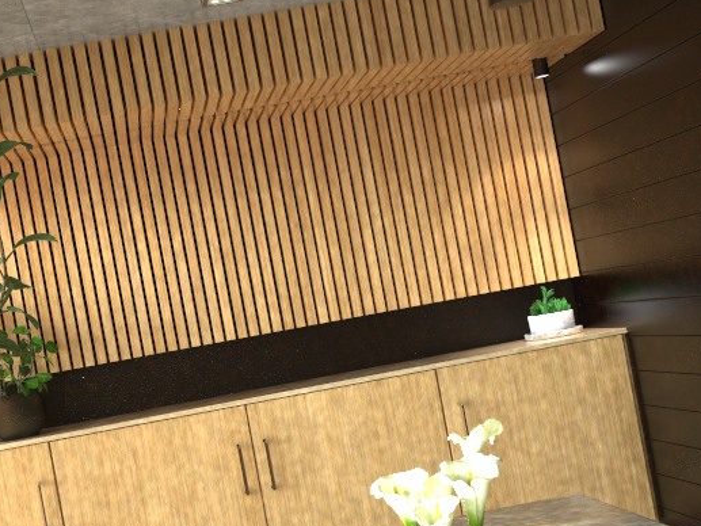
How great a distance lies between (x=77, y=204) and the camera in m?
7.93

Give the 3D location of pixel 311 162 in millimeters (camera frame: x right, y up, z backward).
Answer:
(-271, 683, -8201)

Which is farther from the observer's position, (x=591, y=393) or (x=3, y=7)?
(x=591, y=393)

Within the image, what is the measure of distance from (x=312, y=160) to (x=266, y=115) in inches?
18.8

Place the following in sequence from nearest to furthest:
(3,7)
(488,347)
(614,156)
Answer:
(3,7)
(614,156)
(488,347)

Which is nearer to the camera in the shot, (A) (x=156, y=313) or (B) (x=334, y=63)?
(B) (x=334, y=63)

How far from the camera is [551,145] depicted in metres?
8.49

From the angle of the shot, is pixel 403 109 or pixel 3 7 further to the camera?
pixel 403 109

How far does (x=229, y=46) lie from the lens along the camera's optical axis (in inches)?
276

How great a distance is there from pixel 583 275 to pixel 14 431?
13.0ft

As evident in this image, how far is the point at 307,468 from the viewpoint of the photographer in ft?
24.5

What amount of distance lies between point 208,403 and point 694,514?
3014mm

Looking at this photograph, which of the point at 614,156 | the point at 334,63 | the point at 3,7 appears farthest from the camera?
the point at 614,156

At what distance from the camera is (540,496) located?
303 inches

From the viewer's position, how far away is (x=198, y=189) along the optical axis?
827cm

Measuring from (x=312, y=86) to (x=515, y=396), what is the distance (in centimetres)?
233

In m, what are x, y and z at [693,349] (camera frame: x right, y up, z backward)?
(1.91, -0.49, -6.97)

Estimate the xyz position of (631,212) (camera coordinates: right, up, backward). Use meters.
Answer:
(1.67, 0.30, -7.48)

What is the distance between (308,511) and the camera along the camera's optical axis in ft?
24.4

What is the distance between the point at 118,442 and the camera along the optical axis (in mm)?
7279

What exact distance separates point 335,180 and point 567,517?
4514mm

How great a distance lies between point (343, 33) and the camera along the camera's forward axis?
7.13 meters

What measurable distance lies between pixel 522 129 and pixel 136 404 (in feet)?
10.7
